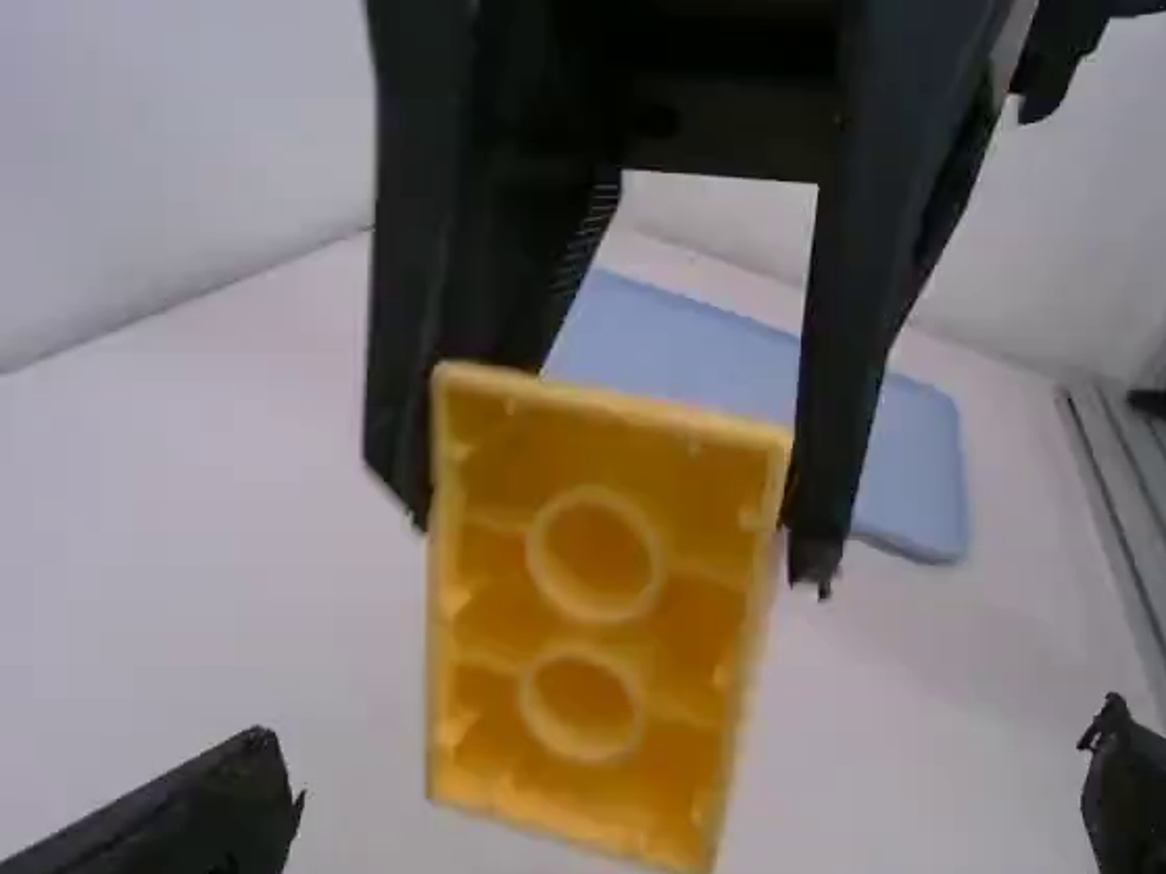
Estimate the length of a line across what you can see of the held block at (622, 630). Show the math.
Real size ≈ 3.3 cm
Opposite edges: (428, 594), (758, 656)
Size in pixels = sqrt((758 - 428)^2 + (656 - 594)^2) = 336 px
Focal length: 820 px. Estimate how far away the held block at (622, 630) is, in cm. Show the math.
Depth = focal length * real size / size in pixels = 820 * 3.3 / 336 = 8.1 cm
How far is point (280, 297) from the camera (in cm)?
60.0
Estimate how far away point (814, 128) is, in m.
0.119
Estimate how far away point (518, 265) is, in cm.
9.4
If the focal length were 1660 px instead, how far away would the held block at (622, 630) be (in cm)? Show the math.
Depth = focal length * real size / size in pixels = 1660 * 3.3 / 336 = 16.3 cm
